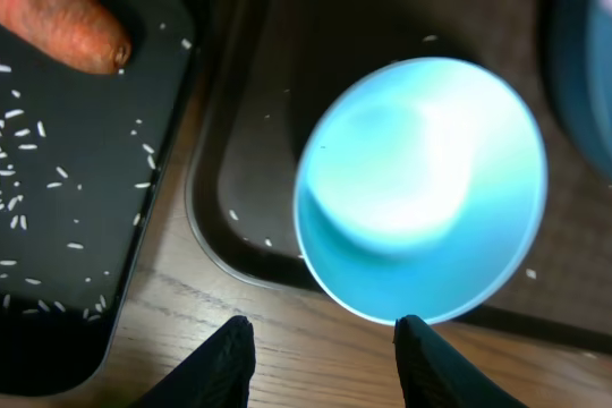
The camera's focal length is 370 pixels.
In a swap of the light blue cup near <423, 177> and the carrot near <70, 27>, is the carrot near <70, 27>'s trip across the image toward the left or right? right
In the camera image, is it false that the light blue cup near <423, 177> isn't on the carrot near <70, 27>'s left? no
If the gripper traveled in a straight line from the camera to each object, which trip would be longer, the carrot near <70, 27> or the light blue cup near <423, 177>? the light blue cup
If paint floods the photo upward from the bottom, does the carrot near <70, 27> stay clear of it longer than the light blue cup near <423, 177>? yes
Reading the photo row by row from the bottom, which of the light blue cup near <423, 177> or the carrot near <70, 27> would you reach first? the light blue cup
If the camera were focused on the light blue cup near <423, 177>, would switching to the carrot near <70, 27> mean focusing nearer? yes
